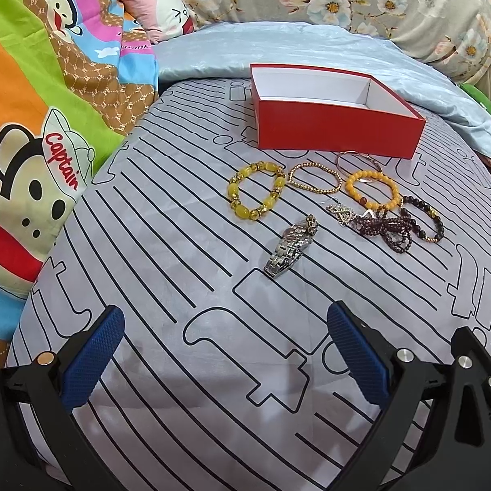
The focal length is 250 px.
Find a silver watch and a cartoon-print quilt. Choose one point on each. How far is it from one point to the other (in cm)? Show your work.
Silver watch: at (296, 240), depth ~ 20.0 cm
Cartoon-print quilt: at (226, 387), depth ~ 13.9 cm
Difference across the image ~ 11.1 cm
Depth difference = 20.0 - 13.9 = 6.1 cm
Straight-line distance = sqrt(difference across the image**2 + depth difference**2) = sqrt(11.1**2 + 6.1**2) = 12.7 cm
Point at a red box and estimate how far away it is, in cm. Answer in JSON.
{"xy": [305, 106], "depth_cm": 23.6}
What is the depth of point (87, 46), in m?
0.385
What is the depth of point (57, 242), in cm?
22.4
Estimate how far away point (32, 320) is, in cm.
16.7
